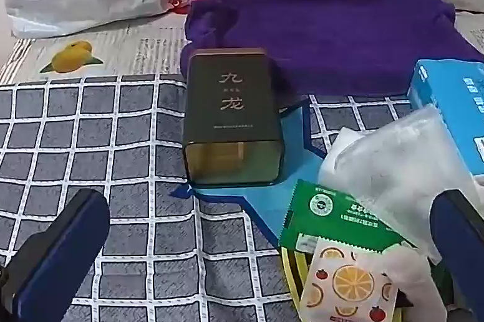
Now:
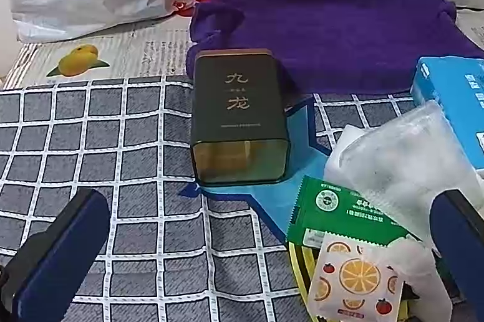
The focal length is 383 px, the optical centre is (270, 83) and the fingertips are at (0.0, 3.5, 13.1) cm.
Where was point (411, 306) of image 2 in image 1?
[405, 314]
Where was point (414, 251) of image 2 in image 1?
[409, 259]
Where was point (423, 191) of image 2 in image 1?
[419, 197]
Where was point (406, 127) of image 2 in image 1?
[404, 131]
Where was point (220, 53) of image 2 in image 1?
[215, 52]
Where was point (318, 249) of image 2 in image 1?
[311, 255]
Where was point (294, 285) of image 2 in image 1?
[285, 290]
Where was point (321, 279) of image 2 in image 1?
[314, 285]
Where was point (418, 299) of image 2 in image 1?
[412, 307]
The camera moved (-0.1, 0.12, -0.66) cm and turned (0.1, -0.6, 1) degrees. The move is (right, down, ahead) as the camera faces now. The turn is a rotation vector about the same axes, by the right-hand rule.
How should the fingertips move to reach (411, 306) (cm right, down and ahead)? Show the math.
Match in image 1: (405, 314)
Lens distortion: too large to triangulate
Depth ≈ 22.9 cm
Right of the camera ≈ 10.1 cm
Down from the camera ≈ 16.2 cm
Offset = (right, down, depth) − fingertips = (10.1, 16.2, 22.9) − (0.0, 3.5, 13.1) = (10.1, 12.7, 9.8) cm
Between the fingers? no
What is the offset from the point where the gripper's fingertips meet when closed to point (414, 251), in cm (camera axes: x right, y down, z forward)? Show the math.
Match in image 1: (409, 259)
Lens distortion: too large to triangulate
Depth ≈ 22.7 cm
Right of the camera ≈ 9.7 cm
Down from the camera ≈ 11.4 cm
Offset = (right, down, depth) − fingertips = (9.7, 11.4, 22.7) − (0.0, 3.5, 13.1) = (9.7, 7.9, 9.6) cm
Between the fingers? no
